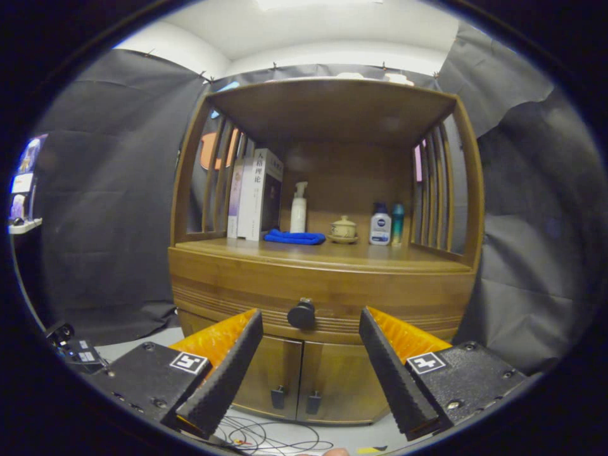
**Question:** Estimate the true distance between the round dark knob at (301,313) and the white pump bottle at (298,208). (in millimeters)
**Answer:** 406 mm

**Question:** So how far away from us is point (439,289) in this picture? (in millimeters)
**Answer:** 246 mm

**Question:** Looking at this photo, is point (295,268) or the white pump bottle at (298,208) farther from where the picture was taken?
**Answer:** the white pump bottle at (298,208)

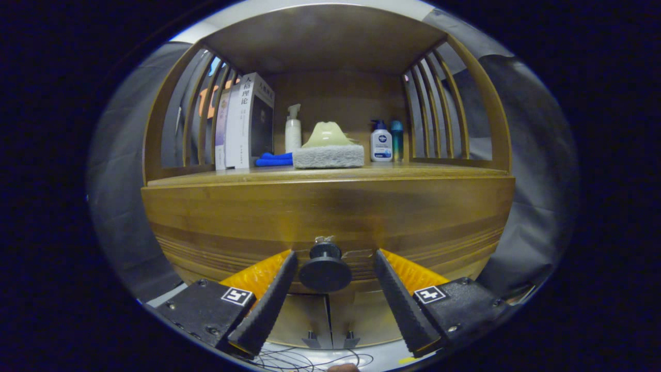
**Question:** Estimate the true distance between the drawer at (330,217) and point (276,263). (in millimeters)
**Answer:** 64 mm

**Question:** So how far away from us is the drawer at (330,217) in this picture? (in millimeters)
**Answer:** 132 mm

**Question:** Looking at this photo, is point (345,165) or point (245,182) farther from where the picture was taken?
**Answer:** point (345,165)

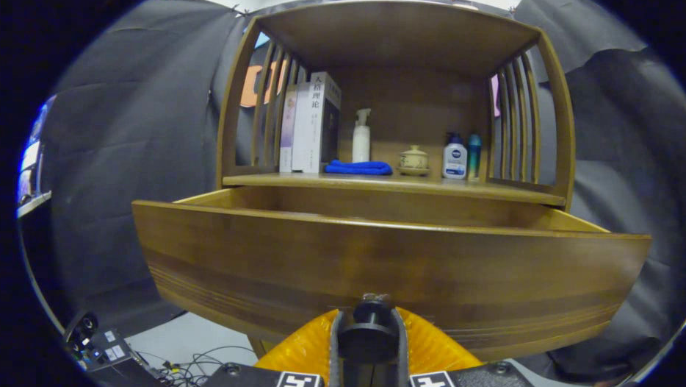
**Question:** Estimate the true distance between the countertop stand books at (311,124) and the small lidded jar at (413,160). (in millimeters)
**Answer:** 255 mm

**Question:** So how far away from us is the small lidded jar at (413,160) in this picture? (in millimeters)
**Answer:** 541 mm

**Question:** Looking at this photo, is point (524,191) or the countertop stand books at (311,124) farther from where the picture was taken?
**Answer:** the countertop stand books at (311,124)

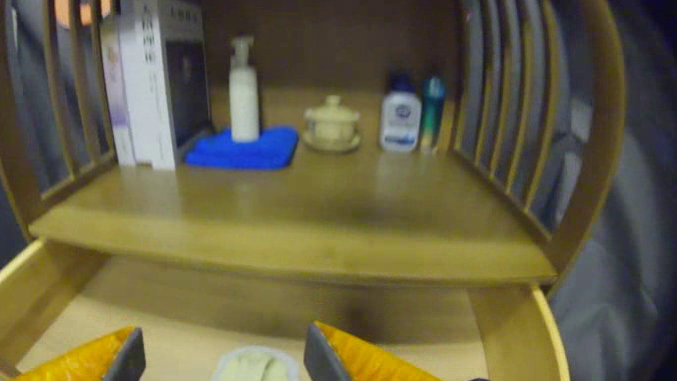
**Question:** Estimate the true distance between the honey-brown counter at (323,215) and the blue cloth at (243,151). (in millimeters)
**Answer:** 168 mm

**Question:** So how far away from us is the honey-brown counter at (323,215) in this picture? (in millimeters)
**Answer:** 309 mm

**Question:** Looking at this photo, is the pump bottle at (243,90) or point (337,370) farther from where the picture was taken?
**Answer:** the pump bottle at (243,90)

